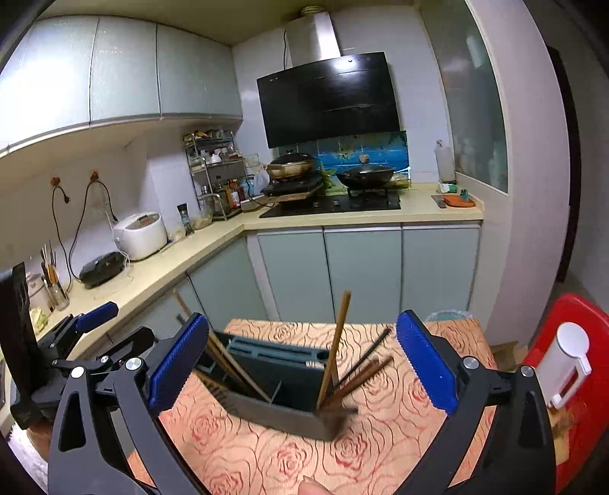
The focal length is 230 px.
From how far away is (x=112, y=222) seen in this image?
1.026 meters

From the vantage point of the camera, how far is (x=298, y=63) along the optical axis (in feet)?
3.779

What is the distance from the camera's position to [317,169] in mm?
1504

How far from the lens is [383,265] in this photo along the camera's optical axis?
105.3cm

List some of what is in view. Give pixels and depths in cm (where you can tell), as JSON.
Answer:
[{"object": "dark grey utensil holder", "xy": [281, 384], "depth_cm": 29.0}, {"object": "red stool", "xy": [591, 409]}, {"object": "rose-patterned table", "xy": [267, 453]}, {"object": "white mug", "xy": [567, 362]}]

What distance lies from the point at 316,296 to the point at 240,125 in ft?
4.370

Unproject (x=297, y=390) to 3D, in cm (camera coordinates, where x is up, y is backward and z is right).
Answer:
(-19.9, -29.0, -0.7)

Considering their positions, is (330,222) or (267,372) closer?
(267,372)

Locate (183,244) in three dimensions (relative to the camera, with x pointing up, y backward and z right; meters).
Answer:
(0.026, -1.061, -0.592)

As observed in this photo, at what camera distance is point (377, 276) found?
1088 millimetres

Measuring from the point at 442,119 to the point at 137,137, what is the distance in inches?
71.29

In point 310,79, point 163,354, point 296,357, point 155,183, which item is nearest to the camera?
point 163,354

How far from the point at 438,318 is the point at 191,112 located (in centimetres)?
172.3

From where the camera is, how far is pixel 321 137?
1308mm

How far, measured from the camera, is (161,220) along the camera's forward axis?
1.050 meters

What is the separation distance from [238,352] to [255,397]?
8.5cm

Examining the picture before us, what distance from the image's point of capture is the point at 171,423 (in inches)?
12.30

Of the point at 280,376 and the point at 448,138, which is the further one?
the point at 448,138
